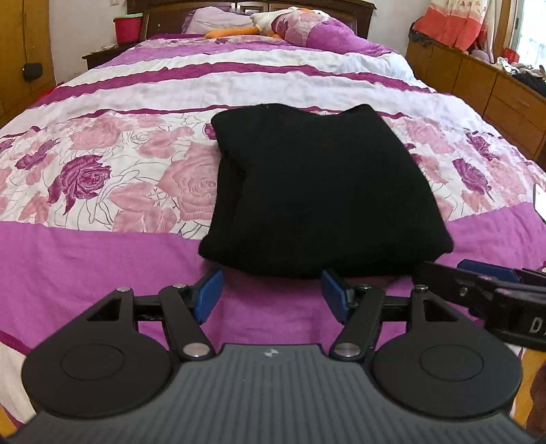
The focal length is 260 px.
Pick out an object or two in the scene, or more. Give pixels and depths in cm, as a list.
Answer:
- plush duck (262, 22): 128.1 cm
- red bucket (127, 27): 136.0 cm
- black garment (317, 191): 19.2 cm
- floral purple bedspread (102, 259): 17.8 cm

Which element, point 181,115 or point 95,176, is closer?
point 95,176

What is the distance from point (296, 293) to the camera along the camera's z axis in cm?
18.2

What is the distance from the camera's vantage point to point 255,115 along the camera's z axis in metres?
0.281

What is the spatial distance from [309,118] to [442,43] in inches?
90.47

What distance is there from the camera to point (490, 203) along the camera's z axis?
0.289 m

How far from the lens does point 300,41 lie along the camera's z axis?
103.9cm

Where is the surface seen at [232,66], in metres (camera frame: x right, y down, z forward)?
(-0.116, -0.422, 0.634)

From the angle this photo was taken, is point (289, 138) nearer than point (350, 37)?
Yes

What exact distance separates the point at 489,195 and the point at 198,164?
0.447m

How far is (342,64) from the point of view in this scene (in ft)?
2.413

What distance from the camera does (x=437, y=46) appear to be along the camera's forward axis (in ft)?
4.956

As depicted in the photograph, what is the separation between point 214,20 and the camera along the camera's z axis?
1.477 m

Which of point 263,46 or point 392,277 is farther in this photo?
point 263,46

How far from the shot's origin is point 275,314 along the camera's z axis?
0.560 feet

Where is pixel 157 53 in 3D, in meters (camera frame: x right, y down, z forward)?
(-0.565, -0.786, 0.972)

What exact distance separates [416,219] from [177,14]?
2235 millimetres

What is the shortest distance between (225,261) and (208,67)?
2.185ft
